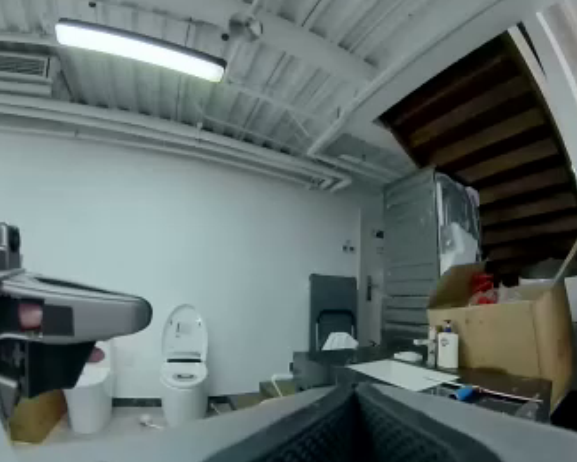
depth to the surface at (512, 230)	7.1ft
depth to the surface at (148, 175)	8.8ft
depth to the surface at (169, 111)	8.5ft
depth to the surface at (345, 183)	10.5ft
